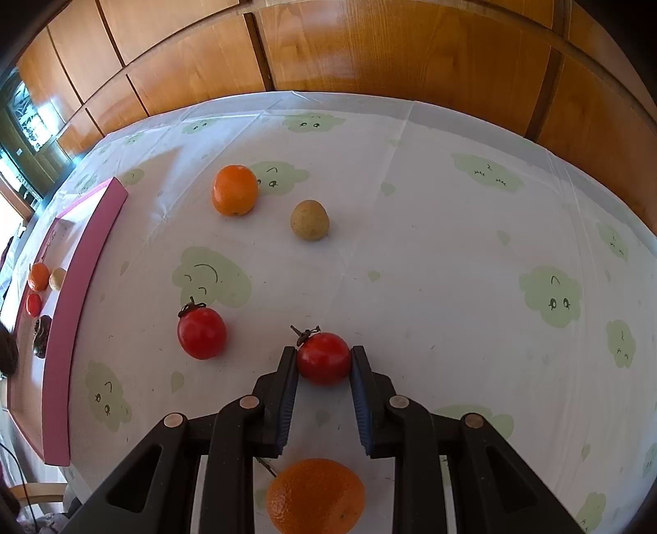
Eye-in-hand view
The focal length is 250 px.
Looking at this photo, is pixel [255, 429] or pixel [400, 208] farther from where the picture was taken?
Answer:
pixel [400, 208]
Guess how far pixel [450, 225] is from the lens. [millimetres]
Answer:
152
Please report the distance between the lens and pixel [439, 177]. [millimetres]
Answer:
172
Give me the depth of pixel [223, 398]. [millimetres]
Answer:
120
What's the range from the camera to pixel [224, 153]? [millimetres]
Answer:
219
